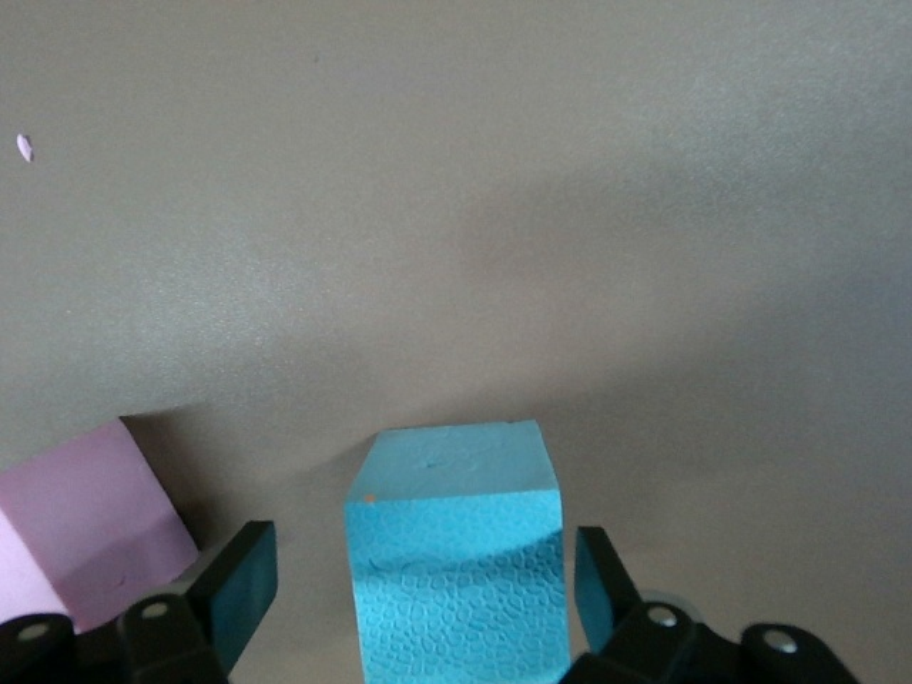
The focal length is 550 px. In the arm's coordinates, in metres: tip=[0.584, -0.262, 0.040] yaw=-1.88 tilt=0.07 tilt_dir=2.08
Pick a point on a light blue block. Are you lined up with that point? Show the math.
Light blue block: pixel (453, 499)
Where the gripper would land: (425, 556)
Gap right in the picture: about 0.009 m
Gap up in the picture: about 0.023 m
Picture right, in the arm's axes = (cos(yaw), sin(yaw)) = (cos(-1.88), sin(-1.88)) = (-0.304, -0.953)
Picture up, in the arm's axes = (-sin(yaw), cos(yaw)) = (0.953, -0.304)
Move = gap right * picture right + gap up * picture up = 0.009 * (-0.304, -0.953) + 0.023 * (0.953, -0.304) = (0.019, -0.016) m
New position = tip + move = (0.584, -0.262) + (0.019, -0.016) = (0.603, -0.278) m
Distance to move = sqrt(0.019^2 + (-0.016)^2) = 0.025 m
Lined up (within 0.02 m)? 0.025 >= 0.02, so no
